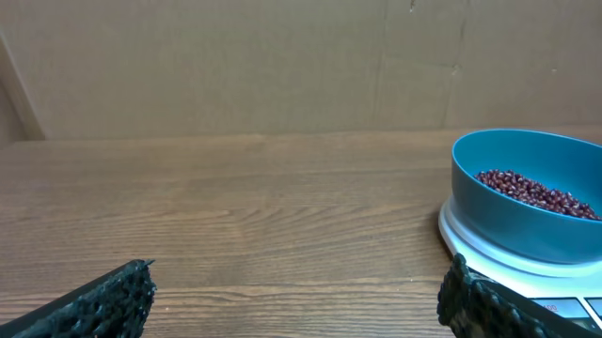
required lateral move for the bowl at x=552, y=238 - right
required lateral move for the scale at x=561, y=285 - right
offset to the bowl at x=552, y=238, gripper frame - right 19.5 cm / down 7.8 cm / forward 11.7 cm
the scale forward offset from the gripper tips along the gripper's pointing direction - 12.0 cm
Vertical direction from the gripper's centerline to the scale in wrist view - down
